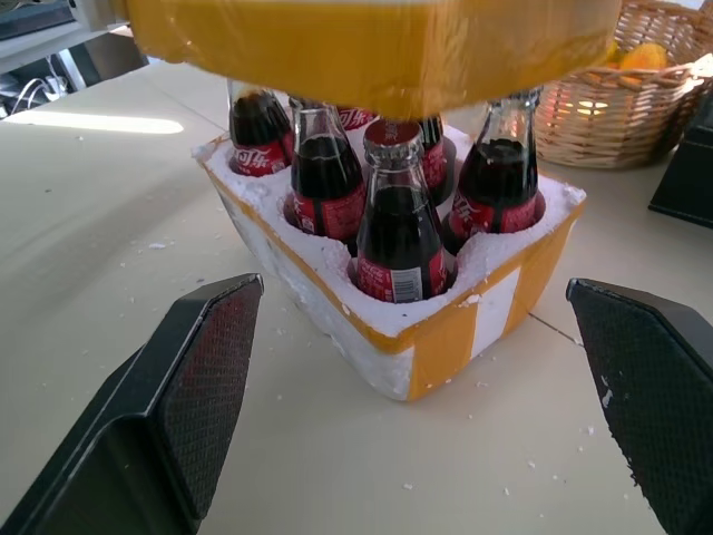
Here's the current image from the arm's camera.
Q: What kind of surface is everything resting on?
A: Everything rests on a pale, smooth tabletop with small white crumbs scattered on it.
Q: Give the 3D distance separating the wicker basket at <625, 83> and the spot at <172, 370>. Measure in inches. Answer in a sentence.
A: The Euclidean distance from the wicker basket at <625, 83> to the spot at <172, 370> measures 18.2 inches.
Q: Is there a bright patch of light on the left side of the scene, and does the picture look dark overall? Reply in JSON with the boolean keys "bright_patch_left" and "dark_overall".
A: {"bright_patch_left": true, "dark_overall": false}
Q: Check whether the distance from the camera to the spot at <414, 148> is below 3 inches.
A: Nope
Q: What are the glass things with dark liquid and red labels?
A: They are glass bottles of cola.
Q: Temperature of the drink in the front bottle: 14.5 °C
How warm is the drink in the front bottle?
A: 14.5 °C
